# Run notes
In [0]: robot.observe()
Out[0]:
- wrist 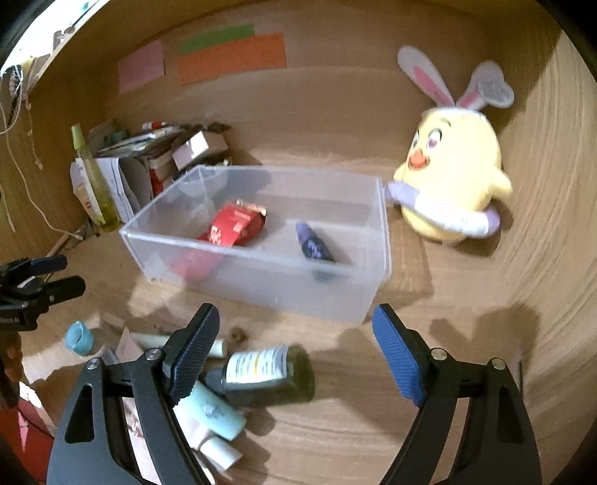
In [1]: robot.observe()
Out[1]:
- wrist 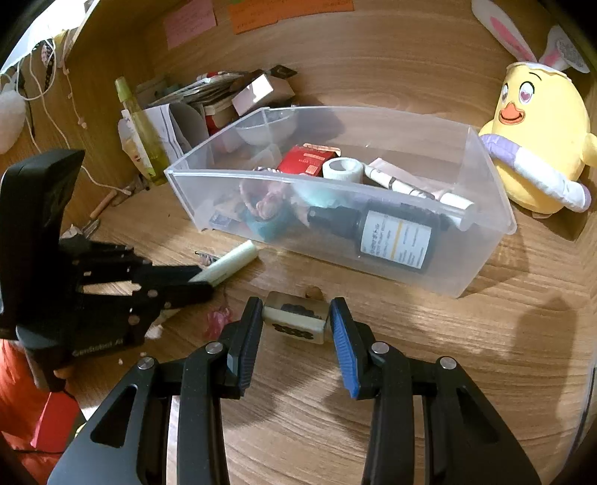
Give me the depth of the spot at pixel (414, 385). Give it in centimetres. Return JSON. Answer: {"value_cm": 6.2}
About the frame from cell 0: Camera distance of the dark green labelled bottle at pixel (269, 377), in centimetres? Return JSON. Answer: {"value_cm": 12.2}
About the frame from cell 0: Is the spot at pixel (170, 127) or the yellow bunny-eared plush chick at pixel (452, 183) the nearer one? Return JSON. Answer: {"value": "yellow bunny-eared plush chick at pixel (452, 183)"}
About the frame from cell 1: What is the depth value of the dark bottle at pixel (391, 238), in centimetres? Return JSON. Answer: {"value_cm": 12.5}
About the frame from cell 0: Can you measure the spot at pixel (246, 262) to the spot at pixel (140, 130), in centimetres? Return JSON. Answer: {"value_cm": 45.7}
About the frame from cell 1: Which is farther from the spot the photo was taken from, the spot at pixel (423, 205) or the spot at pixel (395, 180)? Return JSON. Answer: {"value": "spot at pixel (395, 180)"}
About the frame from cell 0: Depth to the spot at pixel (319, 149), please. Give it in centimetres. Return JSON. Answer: {"value_cm": 35.8}
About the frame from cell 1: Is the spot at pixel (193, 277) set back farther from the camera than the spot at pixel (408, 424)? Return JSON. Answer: {"value": true}
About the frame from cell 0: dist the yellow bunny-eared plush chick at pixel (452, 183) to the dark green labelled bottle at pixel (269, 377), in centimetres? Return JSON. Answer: {"value_cm": 24.4}
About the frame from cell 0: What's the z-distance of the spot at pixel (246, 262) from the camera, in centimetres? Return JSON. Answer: {"value_cm": 17.1}
